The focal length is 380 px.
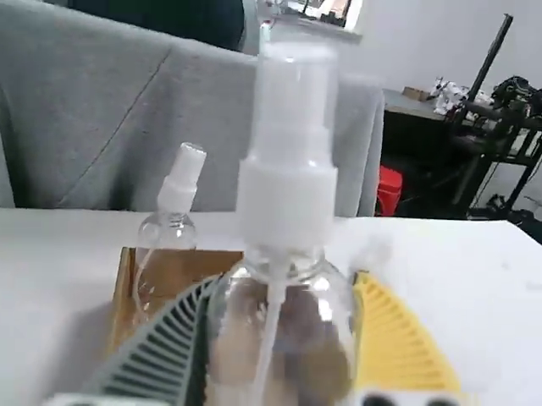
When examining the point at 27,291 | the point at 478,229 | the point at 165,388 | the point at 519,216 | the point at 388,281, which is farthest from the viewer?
the point at 519,216

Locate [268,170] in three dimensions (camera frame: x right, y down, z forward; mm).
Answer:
(-1, -8, 85)

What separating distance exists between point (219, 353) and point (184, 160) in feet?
0.564

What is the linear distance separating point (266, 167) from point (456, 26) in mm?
2649

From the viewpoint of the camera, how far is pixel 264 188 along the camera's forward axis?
0.281 feet

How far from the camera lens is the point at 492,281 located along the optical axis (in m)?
0.483

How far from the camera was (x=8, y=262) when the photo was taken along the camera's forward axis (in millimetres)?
347

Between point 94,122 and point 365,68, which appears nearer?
point 94,122

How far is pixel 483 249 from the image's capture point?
1.827ft

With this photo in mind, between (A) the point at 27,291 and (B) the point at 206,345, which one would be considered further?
(A) the point at 27,291

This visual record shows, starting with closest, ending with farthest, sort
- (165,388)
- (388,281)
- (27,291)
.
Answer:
(165,388)
(27,291)
(388,281)

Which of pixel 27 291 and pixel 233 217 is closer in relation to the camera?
pixel 27 291

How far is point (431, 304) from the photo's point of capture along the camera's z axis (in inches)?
16.42

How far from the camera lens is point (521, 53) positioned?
2.297 metres

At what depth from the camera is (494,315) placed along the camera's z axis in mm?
420

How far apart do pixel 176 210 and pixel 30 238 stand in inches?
8.37

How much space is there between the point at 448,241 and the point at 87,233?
1.563 ft

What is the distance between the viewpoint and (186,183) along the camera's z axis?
258 mm

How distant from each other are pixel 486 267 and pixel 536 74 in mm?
2400

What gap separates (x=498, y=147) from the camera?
186.5cm

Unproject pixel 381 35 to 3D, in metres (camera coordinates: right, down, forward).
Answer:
(0.641, -0.990, 2.248)

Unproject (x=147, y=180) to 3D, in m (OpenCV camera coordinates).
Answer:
(-0.147, -0.028, 0.452)

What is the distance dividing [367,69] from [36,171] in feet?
7.303
